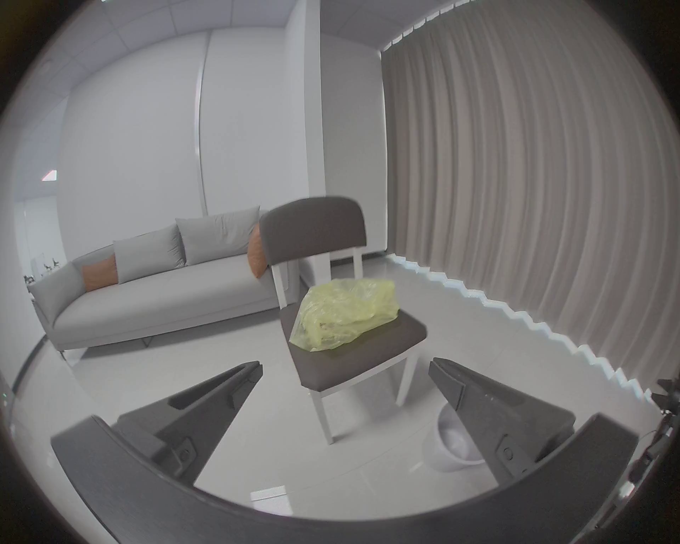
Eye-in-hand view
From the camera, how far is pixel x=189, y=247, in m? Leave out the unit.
1.21

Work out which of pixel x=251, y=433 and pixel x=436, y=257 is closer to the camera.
pixel x=251, y=433

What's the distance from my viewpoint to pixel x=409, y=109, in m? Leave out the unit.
1.45

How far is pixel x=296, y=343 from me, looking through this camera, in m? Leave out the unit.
0.46

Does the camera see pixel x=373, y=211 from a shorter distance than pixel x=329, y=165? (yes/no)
No

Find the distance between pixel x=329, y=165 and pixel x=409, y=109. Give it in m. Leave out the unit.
1.07

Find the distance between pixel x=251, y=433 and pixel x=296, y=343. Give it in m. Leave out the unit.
0.53

